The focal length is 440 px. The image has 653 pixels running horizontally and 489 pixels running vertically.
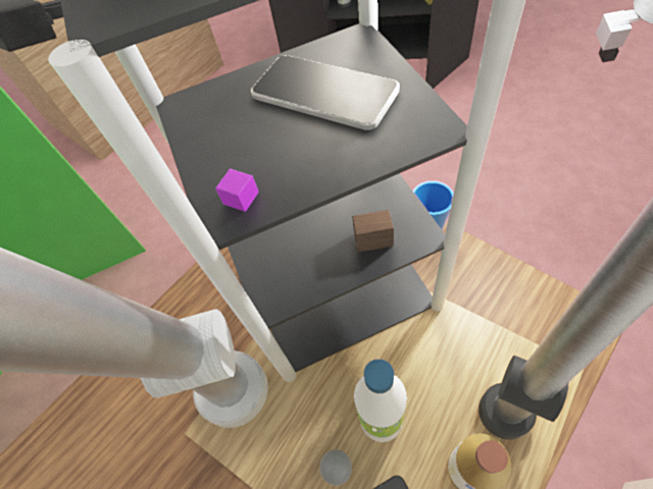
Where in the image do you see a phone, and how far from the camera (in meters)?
[327, 92], 0.434 meters

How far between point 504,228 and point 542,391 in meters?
1.24

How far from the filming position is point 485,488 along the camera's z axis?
0.47m

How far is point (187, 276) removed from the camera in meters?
0.79

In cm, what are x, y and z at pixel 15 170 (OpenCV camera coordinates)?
(-88.3, -21.0, 124.1)

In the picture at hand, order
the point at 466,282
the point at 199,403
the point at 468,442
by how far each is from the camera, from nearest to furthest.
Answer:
the point at 468,442 → the point at 199,403 → the point at 466,282

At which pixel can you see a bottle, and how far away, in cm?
(380, 401), 46.0 cm

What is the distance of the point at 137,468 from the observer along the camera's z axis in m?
0.63

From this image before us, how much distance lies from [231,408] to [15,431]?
1219 mm

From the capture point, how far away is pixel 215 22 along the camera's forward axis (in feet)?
8.33

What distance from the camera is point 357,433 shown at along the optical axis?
0.61 metres

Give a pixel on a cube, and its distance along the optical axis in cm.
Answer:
(237, 189), 35.9 cm

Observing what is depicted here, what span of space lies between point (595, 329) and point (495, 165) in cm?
153.8

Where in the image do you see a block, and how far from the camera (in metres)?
[373, 230], 0.519 metres

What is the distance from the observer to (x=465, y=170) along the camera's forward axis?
418mm

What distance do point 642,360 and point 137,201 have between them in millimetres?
1912

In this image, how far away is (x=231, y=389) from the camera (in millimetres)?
581

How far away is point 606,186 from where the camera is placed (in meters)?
1.63

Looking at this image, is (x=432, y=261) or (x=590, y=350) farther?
(x=432, y=261)

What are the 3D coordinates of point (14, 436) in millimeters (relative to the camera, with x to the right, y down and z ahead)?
(-993, 613, 1392)

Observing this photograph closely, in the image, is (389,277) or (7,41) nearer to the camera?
(7,41)
